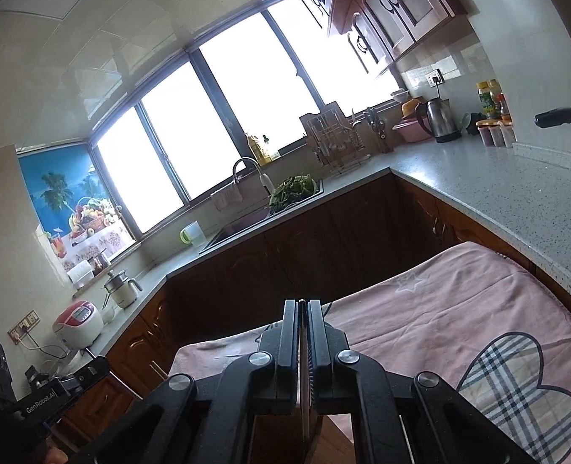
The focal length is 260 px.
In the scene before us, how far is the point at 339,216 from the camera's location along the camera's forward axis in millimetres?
1247

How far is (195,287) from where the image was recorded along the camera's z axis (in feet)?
4.874

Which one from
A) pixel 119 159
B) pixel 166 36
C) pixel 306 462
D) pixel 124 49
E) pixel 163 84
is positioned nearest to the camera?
pixel 306 462

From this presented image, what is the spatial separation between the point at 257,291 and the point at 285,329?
4.591 feet

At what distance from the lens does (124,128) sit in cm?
193.0

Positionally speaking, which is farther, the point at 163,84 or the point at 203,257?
the point at 163,84

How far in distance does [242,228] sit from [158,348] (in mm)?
897

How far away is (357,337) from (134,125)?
241.5 cm

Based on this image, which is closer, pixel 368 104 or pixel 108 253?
pixel 368 104

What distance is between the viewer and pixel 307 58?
1636mm

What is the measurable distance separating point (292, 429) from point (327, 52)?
82.92 inches

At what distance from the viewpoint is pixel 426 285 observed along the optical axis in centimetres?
42.2

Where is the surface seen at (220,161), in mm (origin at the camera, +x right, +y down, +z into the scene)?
(-520, -565, 1979)

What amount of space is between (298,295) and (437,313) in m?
1.126

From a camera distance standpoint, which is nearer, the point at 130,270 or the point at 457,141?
the point at 457,141

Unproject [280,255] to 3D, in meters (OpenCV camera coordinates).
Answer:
(-0.024, 0.123, 1.359)

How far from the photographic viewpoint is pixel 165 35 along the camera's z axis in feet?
4.314

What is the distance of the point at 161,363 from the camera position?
1143mm

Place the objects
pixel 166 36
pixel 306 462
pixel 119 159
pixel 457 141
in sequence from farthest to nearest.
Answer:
1. pixel 119 159
2. pixel 166 36
3. pixel 457 141
4. pixel 306 462

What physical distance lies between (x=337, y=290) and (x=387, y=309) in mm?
996

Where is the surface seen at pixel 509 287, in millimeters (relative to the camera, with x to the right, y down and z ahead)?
(346, 83, 284)

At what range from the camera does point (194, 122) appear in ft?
6.205

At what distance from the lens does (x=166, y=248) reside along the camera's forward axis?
6.848ft
